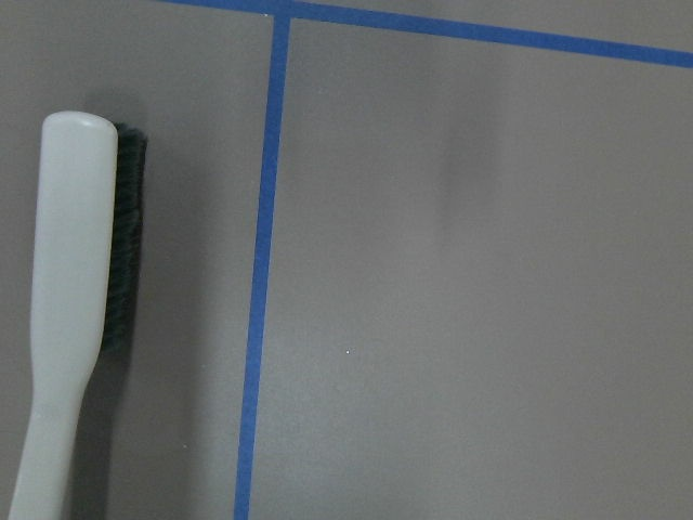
Say the depth of pixel (x=201, y=157). Answer in inches. Round it. Answer in JSON. Answer: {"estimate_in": 12}
Tell me the distance from the camera to pixel (x=208, y=457). Answer in inches. Round it. Answer in JSON. Answer: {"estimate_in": 13}
depth of pixel (x=184, y=334)
Answer in inches. Round it. Answer in JSON. Answer: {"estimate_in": 13}
Pixel (x=201, y=157) is how far from pixel (x=184, y=334), in inches? Round it. Answer in JSON. Answer: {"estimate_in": 5}
